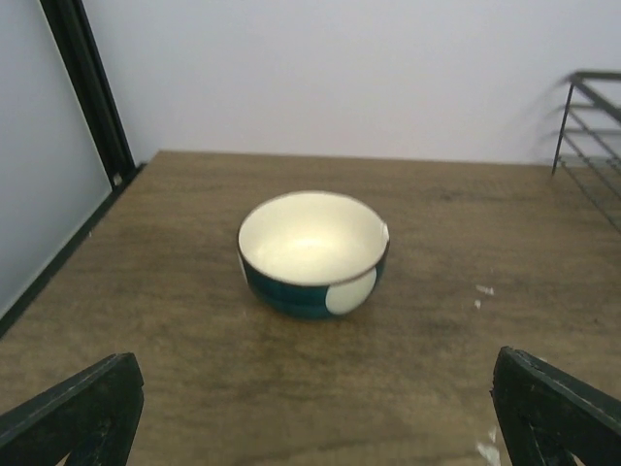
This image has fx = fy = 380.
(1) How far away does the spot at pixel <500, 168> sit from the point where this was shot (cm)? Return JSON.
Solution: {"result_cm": 49.4}
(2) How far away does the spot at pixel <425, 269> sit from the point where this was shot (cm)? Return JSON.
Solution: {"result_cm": 34.7}
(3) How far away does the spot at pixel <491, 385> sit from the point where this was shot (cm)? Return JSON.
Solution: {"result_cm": 25.8}
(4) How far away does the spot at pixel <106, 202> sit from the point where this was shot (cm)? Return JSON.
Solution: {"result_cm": 50.5}
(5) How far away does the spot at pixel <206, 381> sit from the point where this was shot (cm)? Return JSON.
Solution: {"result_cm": 26.0}
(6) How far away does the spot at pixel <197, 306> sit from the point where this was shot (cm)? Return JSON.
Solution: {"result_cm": 31.2}
